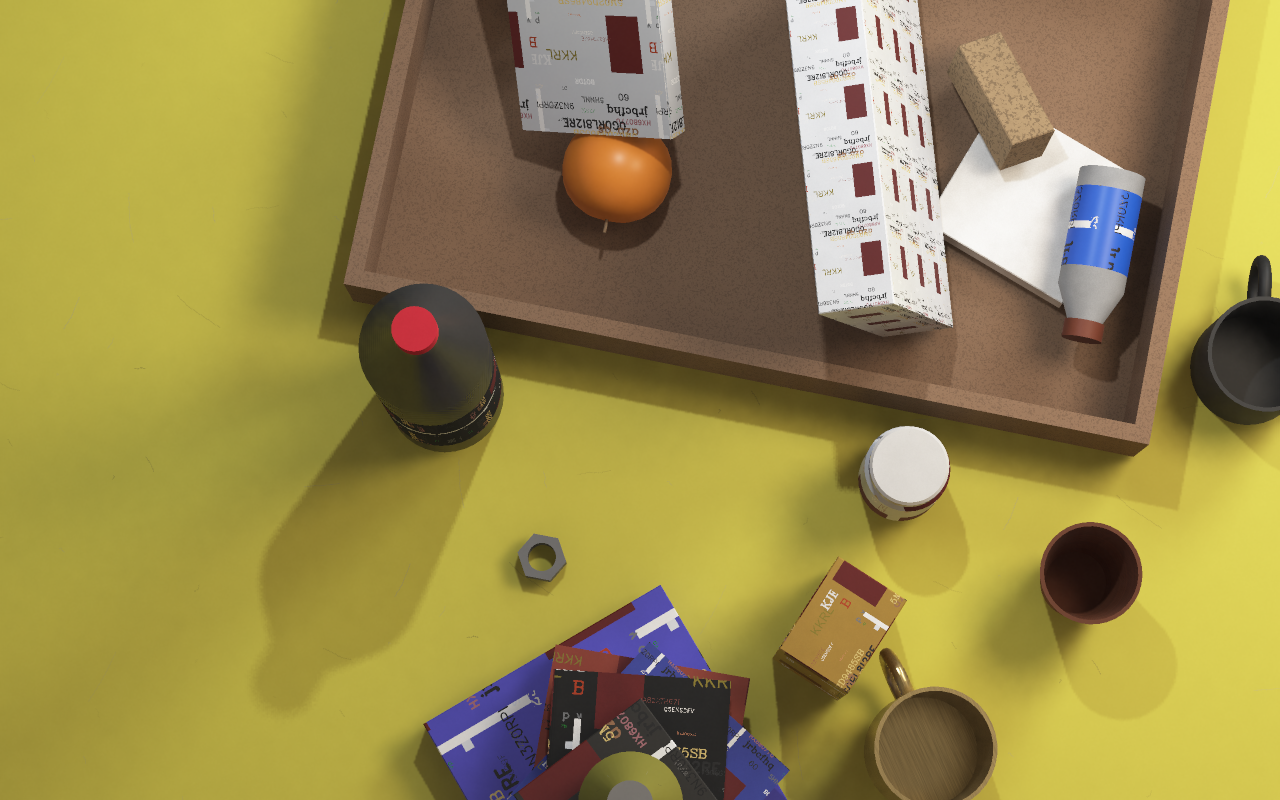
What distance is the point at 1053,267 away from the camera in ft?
7.679

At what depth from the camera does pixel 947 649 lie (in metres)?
2.326

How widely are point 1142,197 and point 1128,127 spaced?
0.055m

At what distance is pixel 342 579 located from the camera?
2335mm

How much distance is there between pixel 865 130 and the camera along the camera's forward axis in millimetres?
2162

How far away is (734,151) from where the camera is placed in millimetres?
2375

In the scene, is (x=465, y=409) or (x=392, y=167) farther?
(x=392, y=167)

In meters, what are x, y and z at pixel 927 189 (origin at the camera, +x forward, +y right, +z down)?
(2.305, 0.212, -0.156)

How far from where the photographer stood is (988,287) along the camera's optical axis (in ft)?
7.743

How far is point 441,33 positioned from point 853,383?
16.67 inches

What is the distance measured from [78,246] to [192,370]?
0.427 ft

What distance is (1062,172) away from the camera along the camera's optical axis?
235.0 centimetres

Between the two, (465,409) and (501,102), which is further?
(501,102)

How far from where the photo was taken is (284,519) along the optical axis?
234.2cm

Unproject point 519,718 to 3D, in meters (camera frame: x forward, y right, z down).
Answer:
(2.284, -0.088, 0.233)

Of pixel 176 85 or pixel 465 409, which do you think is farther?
pixel 176 85

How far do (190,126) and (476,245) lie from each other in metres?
0.238
